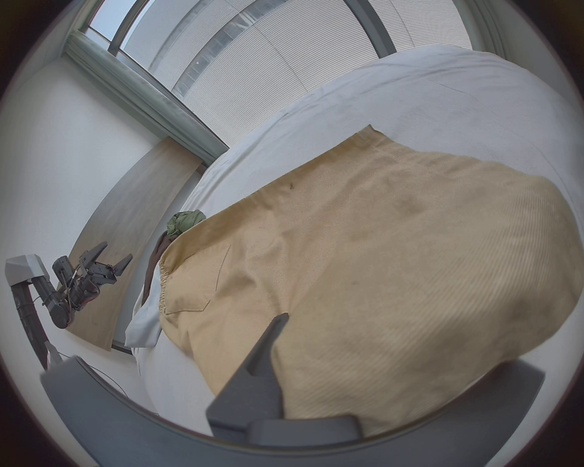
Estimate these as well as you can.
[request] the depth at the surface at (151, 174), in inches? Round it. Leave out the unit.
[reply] 33
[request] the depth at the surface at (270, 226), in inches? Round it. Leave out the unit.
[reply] 7
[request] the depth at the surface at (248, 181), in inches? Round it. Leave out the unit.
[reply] 15
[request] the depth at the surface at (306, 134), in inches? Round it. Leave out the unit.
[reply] 13
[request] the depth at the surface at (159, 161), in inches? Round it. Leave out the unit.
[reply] 35
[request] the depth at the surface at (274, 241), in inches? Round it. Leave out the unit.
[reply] 6
